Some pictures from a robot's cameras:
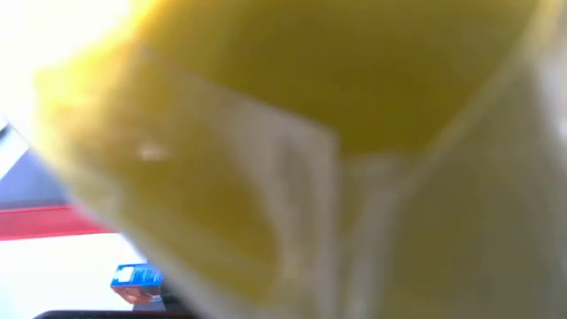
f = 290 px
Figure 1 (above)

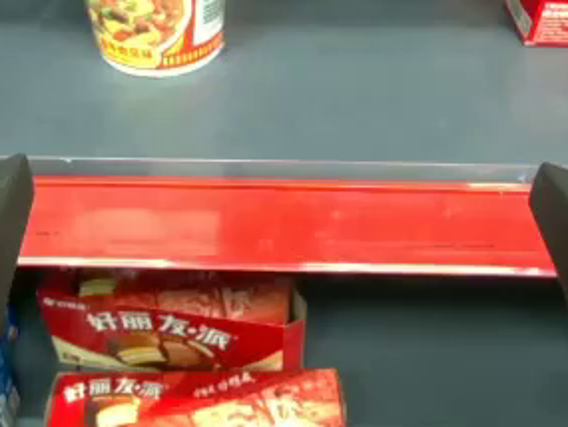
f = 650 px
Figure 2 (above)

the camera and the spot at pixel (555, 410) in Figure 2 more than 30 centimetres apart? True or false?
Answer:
true
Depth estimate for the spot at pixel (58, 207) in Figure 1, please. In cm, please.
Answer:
approximately 34.9 centimetres
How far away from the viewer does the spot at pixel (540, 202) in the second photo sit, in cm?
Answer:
approximately 12.6 centimetres
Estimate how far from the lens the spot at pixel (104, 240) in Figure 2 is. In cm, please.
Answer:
approximately 28.1 centimetres
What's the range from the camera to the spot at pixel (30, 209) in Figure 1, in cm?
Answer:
approximately 35.7 centimetres
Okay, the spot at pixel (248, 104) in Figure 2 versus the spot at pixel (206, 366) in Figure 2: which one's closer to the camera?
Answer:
the spot at pixel (248, 104) in Figure 2
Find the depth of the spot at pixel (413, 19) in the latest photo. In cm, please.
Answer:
approximately 37.8 centimetres
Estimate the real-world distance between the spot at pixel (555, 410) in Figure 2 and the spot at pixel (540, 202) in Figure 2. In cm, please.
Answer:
approximately 62.4 centimetres
